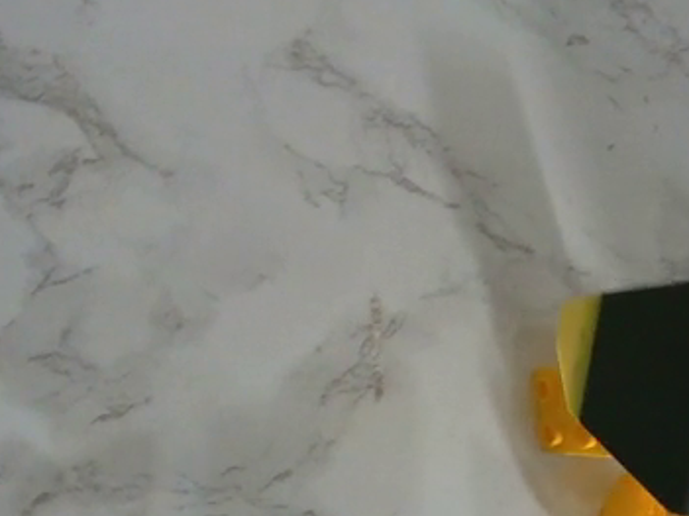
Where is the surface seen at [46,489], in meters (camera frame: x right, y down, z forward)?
(-0.078, 0.060, 0.201)

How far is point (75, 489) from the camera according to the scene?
0.671ft

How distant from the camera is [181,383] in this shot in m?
0.22

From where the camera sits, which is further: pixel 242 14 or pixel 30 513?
pixel 242 14

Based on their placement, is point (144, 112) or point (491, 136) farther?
point (491, 136)

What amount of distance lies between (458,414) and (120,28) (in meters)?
0.17

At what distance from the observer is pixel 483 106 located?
12.07 inches

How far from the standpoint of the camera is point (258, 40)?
0.26m

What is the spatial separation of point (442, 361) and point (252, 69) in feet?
0.40

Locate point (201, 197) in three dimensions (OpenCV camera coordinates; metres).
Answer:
(-0.044, -0.019, 0.236)

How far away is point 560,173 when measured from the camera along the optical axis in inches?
12.74

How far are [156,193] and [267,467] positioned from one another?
0.09m

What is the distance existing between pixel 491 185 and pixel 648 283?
0.10m

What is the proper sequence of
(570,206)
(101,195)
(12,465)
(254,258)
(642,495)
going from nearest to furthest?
1. (12,465)
2. (101,195)
3. (254,258)
4. (642,495)
5. (570,206)

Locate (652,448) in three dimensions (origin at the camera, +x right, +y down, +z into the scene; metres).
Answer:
(0.076, 0.047, 0.191)

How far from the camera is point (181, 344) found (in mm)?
226

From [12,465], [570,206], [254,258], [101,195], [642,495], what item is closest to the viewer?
[12,465]

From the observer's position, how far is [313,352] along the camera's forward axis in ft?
0.82

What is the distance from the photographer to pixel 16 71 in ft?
0.70

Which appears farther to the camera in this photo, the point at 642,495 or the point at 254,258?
the point at 642,495

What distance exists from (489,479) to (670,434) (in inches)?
4.00

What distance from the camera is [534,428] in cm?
29.3

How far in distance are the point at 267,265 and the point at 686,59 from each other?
264 millimetres
